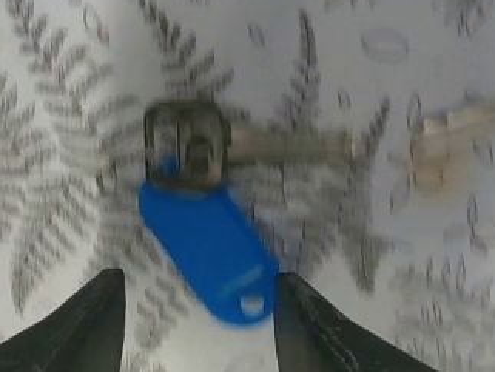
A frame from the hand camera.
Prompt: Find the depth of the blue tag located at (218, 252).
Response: 15.3 centimeters.

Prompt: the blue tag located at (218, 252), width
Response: 2.2 centimeters.

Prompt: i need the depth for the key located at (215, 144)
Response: 14.8 centimeters.

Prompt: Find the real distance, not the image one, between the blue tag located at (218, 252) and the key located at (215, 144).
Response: 2.7 centimeters.

